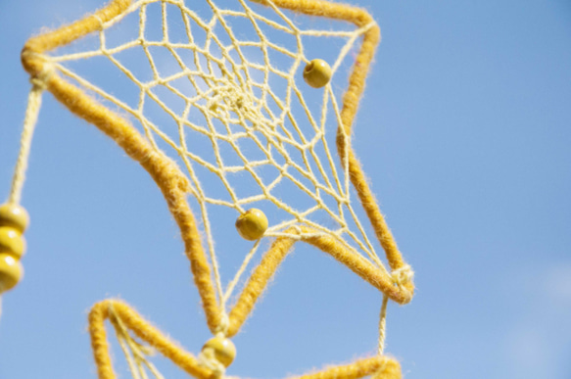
> From where the camera sits, does pixel (107, 118) lie nearer than pixel (305, 232)? Return JSON.
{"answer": true}
> Report the depth value at the round bead on string at (221, 350). Use millimeters. Return JSON.
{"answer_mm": 258}
> From the camera, how far is the hanging string at (27, 135)? Use millimeters. Return JSON.
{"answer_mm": 235}
> Please report the distance between the lens and pixel (145, 140). Use millimeters. Return JSON.
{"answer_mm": 271}
> Find the distance between pixel (280, 135) and the camera. Use millimeters. Return JSON.
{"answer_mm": 325}
